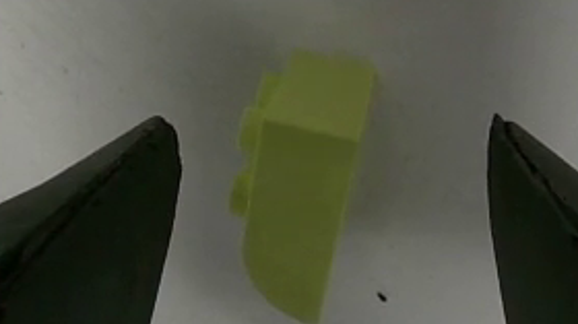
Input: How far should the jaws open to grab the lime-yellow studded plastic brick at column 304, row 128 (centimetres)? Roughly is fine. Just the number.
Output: 2
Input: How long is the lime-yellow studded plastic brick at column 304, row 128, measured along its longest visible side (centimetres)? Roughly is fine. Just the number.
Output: 5
